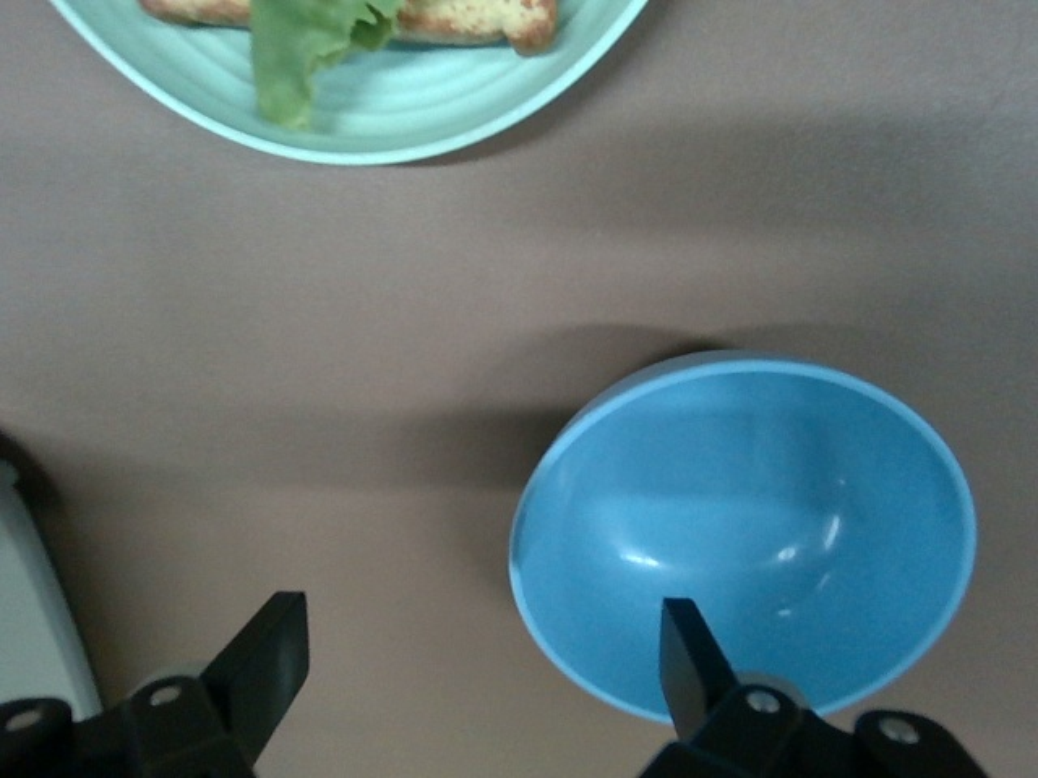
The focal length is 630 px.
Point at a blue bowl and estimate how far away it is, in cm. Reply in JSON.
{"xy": [769, 490], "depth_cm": 23.6}
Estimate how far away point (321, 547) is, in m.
0.271
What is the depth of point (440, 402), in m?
0.239
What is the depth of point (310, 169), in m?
0.210
